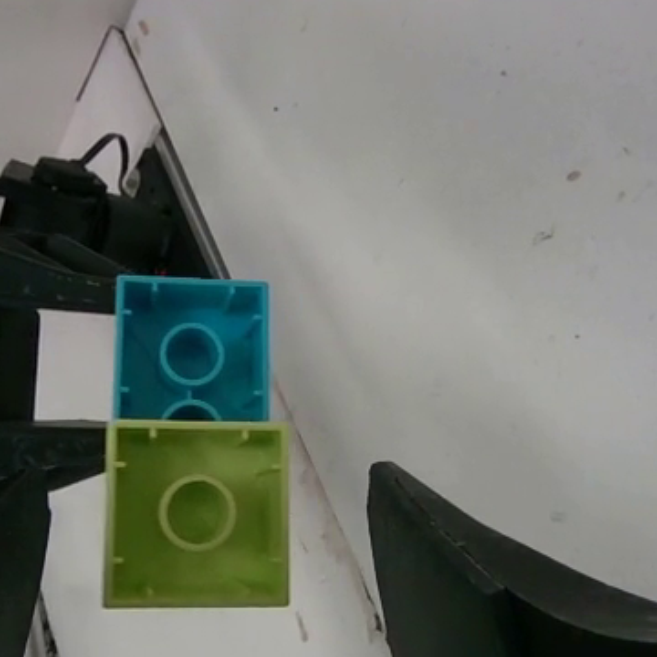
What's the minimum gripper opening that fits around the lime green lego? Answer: 32 millimetres
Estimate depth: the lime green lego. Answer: 130 millimetres
